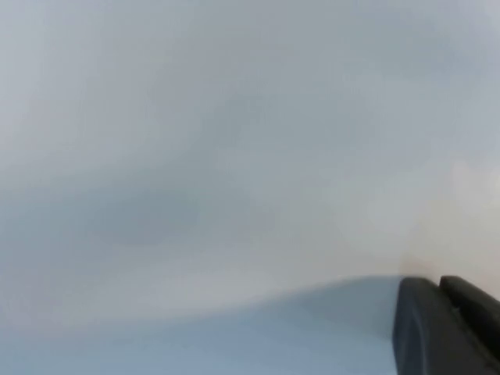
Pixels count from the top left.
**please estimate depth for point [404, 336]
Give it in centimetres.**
10.6 centimetres.

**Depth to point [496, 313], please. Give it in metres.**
0.091 metres.

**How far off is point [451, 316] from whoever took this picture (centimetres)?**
9.0 centimetres.

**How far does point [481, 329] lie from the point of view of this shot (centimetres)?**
8.8 centimetres.

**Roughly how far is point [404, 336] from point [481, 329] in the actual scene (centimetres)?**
2.0 centimetres.

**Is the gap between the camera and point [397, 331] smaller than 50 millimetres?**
No.

